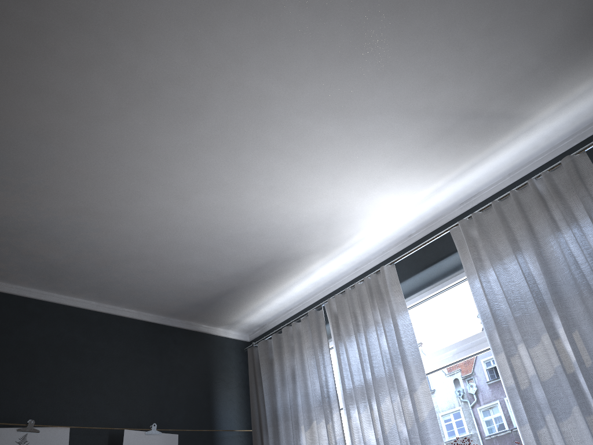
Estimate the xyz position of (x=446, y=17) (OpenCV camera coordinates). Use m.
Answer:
(0.62, -0.89, 2.14)

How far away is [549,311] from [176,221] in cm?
209

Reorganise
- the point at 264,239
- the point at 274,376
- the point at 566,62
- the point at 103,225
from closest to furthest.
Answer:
the point at 566,62, the point at 103,225, the point at 264,239, the point at 274,376

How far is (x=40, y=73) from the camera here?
6.97 ft

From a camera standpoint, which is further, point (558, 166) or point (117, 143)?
point (558, 166)

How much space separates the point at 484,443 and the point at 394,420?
1.73 feet

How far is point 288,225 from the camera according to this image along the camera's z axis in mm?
3259

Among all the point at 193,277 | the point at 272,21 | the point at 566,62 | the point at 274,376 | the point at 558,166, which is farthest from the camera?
the point at 274,376

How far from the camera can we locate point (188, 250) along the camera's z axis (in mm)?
3362

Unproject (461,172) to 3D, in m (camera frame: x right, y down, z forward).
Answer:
(0.98, -0.34, 3.03)

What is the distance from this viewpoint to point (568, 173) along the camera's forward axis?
261 centimetres

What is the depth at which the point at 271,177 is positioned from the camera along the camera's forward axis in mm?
2854

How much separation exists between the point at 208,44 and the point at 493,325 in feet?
6.53

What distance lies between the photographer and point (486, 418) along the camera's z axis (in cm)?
301

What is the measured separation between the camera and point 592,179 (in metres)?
2.55

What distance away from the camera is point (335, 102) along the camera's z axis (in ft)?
8.05

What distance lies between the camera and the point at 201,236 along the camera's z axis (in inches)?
128

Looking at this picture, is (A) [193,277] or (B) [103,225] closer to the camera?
(B) [103,225]

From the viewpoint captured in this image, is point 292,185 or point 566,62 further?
point 292,185

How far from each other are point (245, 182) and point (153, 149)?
54 centimetres

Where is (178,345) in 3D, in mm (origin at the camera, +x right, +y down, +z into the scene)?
(-947, 918, 4105)

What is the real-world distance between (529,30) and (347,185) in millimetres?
1209

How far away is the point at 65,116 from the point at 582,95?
2530 mm
